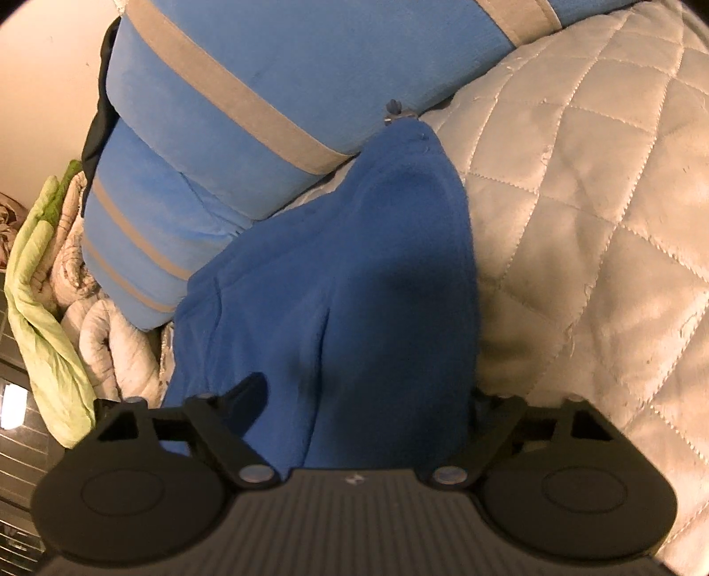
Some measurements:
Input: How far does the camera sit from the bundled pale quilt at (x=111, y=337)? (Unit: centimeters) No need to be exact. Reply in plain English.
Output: The estimated depth of the bundled pale quilt at (x=111, y=337) from the camera is 72 centimeters.
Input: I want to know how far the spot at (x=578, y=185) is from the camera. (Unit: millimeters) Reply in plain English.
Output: Along the camera's viewing axis, the spot at (x=578, y=185) is 106 millimeters out.
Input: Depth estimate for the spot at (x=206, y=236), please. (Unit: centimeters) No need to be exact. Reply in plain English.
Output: The spot at (x=206, y=236) sits 44 centimeters from the camera.
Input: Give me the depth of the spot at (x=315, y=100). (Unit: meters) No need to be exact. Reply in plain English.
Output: The distance from the camera to the spot at (x=315, y=100) is 0.23 meters.
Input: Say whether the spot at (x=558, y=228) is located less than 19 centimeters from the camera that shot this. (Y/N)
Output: Y
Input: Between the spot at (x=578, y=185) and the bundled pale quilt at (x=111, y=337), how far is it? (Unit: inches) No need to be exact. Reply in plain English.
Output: Going straight from the bundled pale quilt at (x=111, y=337) to the spot at (x=578, y=185) covers 38 inches.
